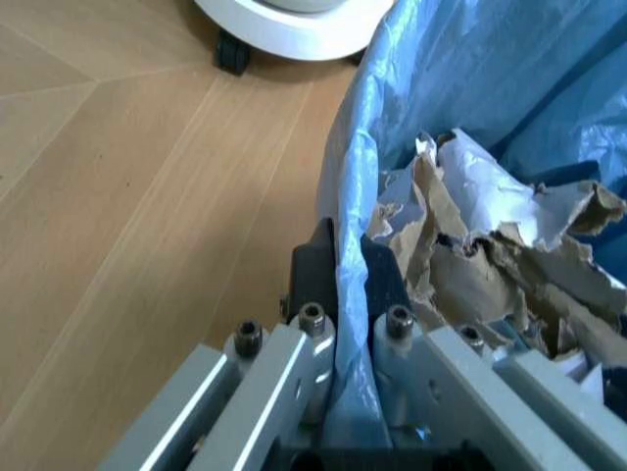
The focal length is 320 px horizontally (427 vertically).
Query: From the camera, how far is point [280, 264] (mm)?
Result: 434 mm.
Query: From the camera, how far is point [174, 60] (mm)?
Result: 521 mm.
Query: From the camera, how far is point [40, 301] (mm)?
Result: 356 mm.
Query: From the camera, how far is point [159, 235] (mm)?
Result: 413 mm.
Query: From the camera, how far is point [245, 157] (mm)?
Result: 483 mm.
